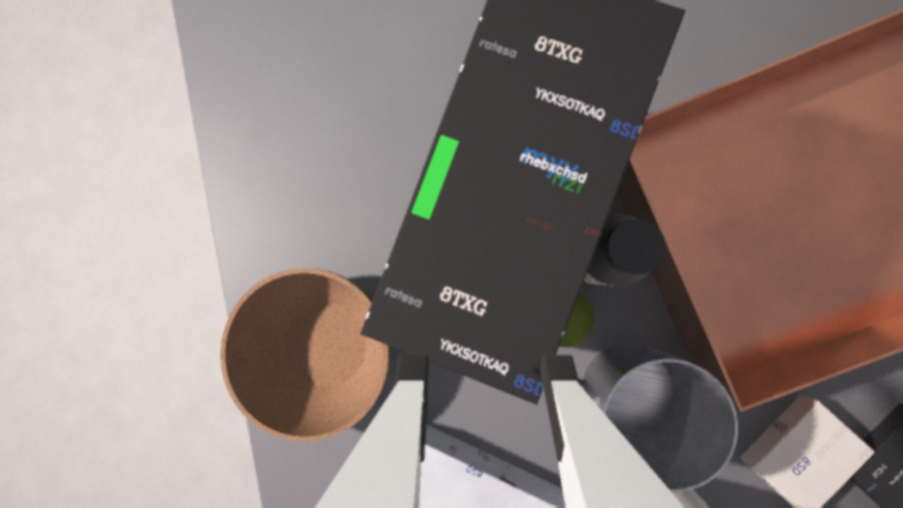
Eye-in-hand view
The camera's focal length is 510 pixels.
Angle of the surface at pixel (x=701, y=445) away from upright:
1°
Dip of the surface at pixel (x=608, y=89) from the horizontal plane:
0°
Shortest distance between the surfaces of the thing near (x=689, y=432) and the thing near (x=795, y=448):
6 cm
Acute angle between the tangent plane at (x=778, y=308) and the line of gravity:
90°
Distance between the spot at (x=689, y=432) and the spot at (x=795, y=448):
8 cm
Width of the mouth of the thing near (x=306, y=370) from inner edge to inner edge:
11 cm
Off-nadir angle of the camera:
5°
